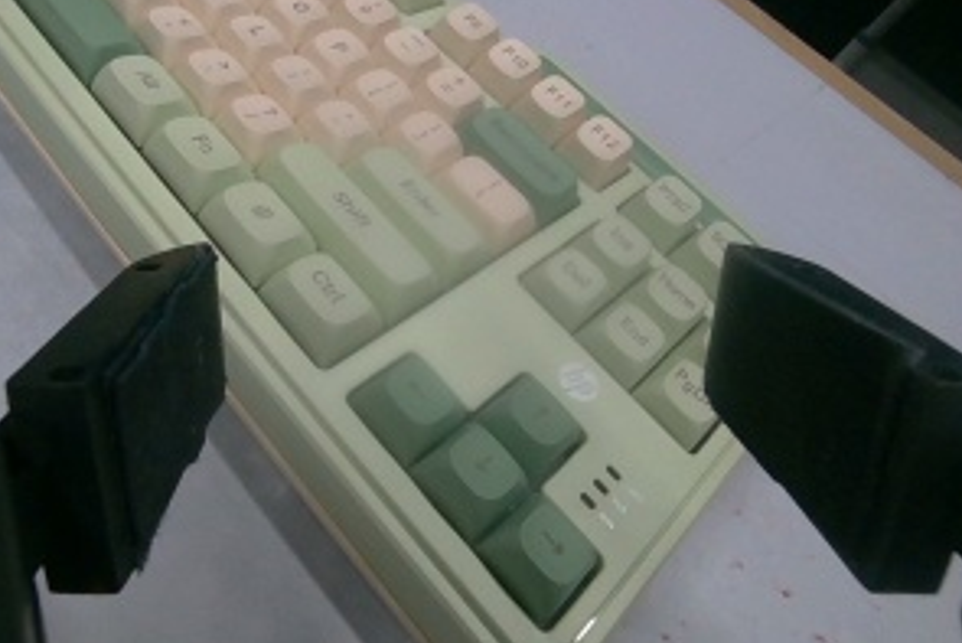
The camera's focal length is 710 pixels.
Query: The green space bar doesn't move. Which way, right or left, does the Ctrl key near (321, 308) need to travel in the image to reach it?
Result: left
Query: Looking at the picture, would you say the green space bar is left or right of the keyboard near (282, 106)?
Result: left
